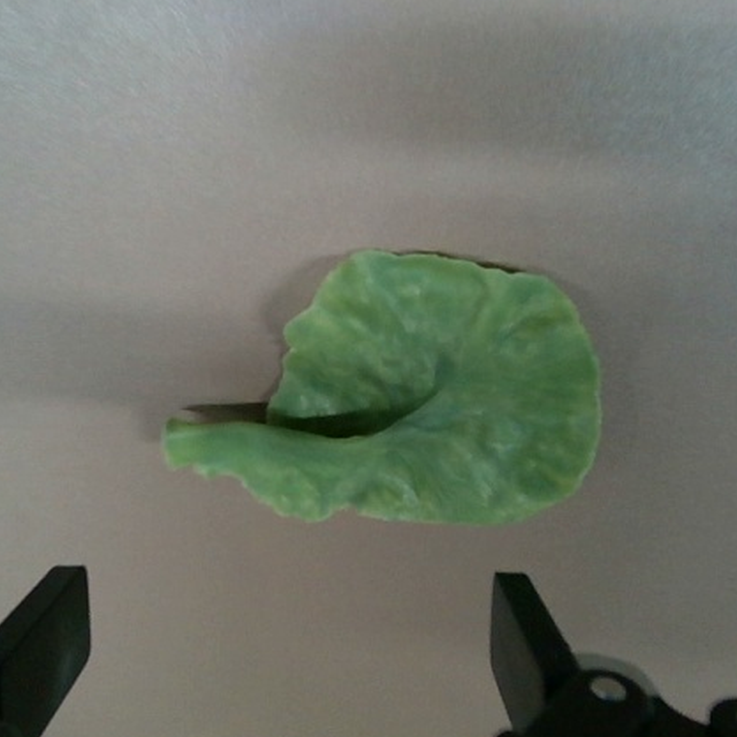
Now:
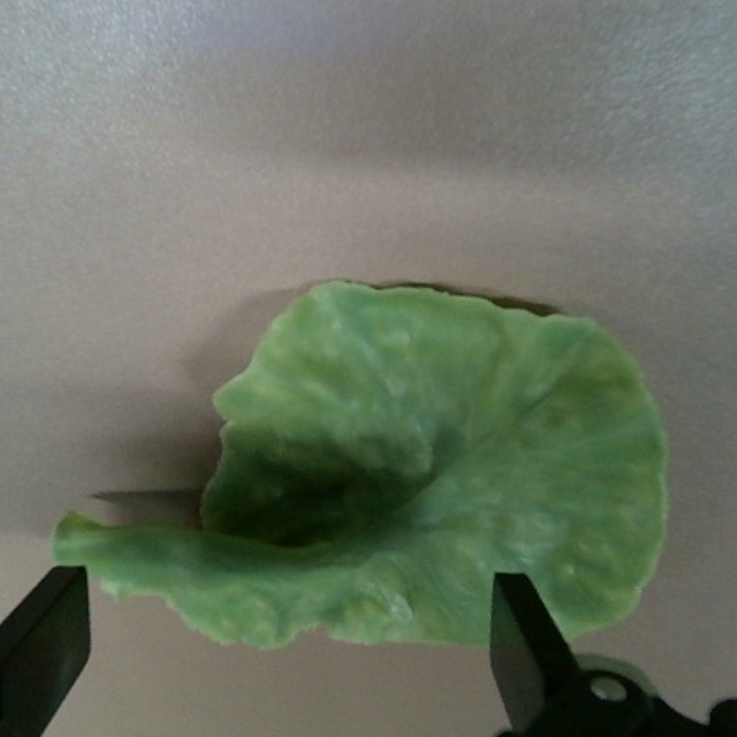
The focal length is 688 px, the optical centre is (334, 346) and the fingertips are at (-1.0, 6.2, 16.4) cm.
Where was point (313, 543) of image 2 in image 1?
[349, 436]
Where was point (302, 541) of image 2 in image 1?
[340, 438]
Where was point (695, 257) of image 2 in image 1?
[620, 233]
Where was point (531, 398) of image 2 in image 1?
[504, 333]
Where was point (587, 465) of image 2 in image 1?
[544, 385]
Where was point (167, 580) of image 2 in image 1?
[243, 464]
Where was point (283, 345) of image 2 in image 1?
[333, 292]
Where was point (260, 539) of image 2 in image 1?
[312, 432]
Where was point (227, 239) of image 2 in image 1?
[295, 218]
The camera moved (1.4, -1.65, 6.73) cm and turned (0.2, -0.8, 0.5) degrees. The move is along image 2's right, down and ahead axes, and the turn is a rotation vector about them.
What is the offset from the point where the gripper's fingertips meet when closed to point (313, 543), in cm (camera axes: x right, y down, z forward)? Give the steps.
Same point in image 1: (349, 436)
Lens distortion: small
Without the rotation = (349, 436) rotated by (-0.2, 0.8, -0.5) degrees = (359, 438)
Parallax in y = 438 - 543 = -105 px
Pixels from centre = 438 - 346 = 92 px
Depth = (focal length * move down - pixels from centre * move ahead) / parallax = (688 * (-1.65) - 92 * 6.73) / (-105) = (-1135.2 - 619.16) / (-105) = -1754.36 / (-105) = 16.7 cm
Right of the camera = (x - centre x) * depth / focal length = (313 - 334) * 16.7 / 688 = -0.5 cm
Down from the camera = (y - centre y) * depth / focal length = (543 - 346) * 16.7 / 688 = 4.8 cm
From the fingertips = (right, down, depth) - fingertips = (-0.5, 4.8, 16.7) - (-1.0, 6.2, 16.4) = (0.5, -1.4, 0.3) cm
If I closed now, would that point be between the fingertips? maybe
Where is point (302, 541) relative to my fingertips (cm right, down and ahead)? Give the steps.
Same point in image 1: (340, 438)
Lens distortion: small
Without the rotation = (340, 438) rotated by (-0.2, 0.8, -0.5) degrees = (350, 440)
Parallax in y = 440 - 541 = -101 px
Pixels from centre = 440 - 346 = 94 px
Depth = (focal length * move down - pixels from centre * move ahead) / parallax = (688 * (-1.65) - 94 * 6.73) / (-101) = (-1135.2 - 632.62) / (-101) = -1767.82 / (-101) = 17.5 cm
Right of the camera = (x - centre x) * depth / focal length = (302 - 334) * 17.5 / 688 = -0.8 cm
Down from the camera = (y - centre y) * depth / focal length = (541 - 346) * 17.5 / 688 = 5.0 cm
From the fingertips = (right, down, depth) - fingertips = (-0.8, 5.0, 17.5) - (-1.0, 6.2, 16.4) = (0.2, -1.2, 1.1) cm
If I closed now, would that point be between the fingertips? maybe
